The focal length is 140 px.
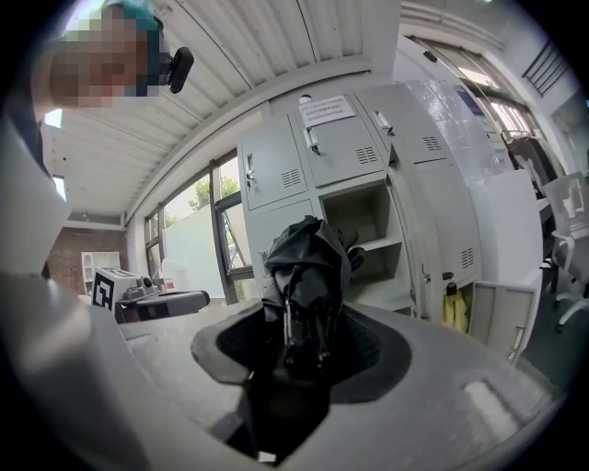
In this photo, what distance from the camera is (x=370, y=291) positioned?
559mm

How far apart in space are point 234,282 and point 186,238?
1057 mm

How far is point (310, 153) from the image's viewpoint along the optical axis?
1.599 feet

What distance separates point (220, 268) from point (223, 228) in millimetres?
510

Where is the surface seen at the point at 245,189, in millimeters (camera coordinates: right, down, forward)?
(-225, -194, 579)

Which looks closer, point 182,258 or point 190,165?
point 190,165

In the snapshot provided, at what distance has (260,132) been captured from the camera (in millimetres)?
575

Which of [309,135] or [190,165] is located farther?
[190,165]

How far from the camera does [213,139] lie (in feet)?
4.278

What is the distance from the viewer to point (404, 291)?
44.0 centimetres

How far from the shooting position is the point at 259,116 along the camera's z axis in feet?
3.952

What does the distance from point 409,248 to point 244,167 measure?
2.389ft

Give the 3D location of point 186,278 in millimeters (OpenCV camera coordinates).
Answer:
(-1031, 428, 1073)

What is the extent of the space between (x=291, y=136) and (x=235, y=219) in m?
1.376

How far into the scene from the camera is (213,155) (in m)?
1.537

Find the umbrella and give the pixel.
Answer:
(307, 266)

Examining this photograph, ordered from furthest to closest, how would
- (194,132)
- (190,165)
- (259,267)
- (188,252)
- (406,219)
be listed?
(188,252), (190,165), (194,132), (259,267), (406,219)

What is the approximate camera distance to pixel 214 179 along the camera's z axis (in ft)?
5.410
